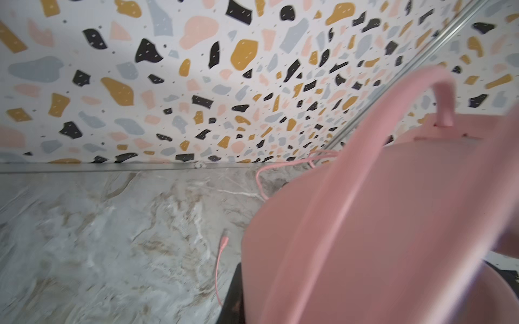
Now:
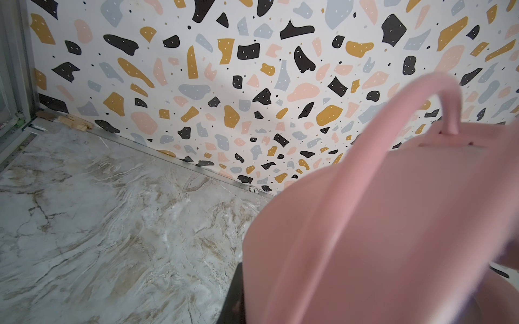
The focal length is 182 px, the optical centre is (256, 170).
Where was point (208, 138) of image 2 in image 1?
[109, 127]
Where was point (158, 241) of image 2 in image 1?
[81, 270]
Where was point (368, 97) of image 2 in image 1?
[282, 17]
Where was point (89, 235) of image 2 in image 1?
out of view
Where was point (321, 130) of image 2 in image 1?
[244, 76]
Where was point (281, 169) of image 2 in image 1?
[220, 134]
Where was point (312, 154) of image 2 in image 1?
[246, 106]
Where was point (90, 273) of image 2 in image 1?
out of view
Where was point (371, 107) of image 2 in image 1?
[291, 30]
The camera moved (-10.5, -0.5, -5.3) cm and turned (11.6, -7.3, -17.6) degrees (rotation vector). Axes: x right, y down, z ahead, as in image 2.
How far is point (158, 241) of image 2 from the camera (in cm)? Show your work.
Match in image 1: (81, 270)
Lens distortion: small, but non-square pixels can throw off triangulation
Estimated depth ~ 37.7 cm
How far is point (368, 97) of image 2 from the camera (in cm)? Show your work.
Match in image 1: (282, 17)
Lens distortion: small, but non-square pixels can throw off triangulation
Estimated depth ~ 44.9 cm
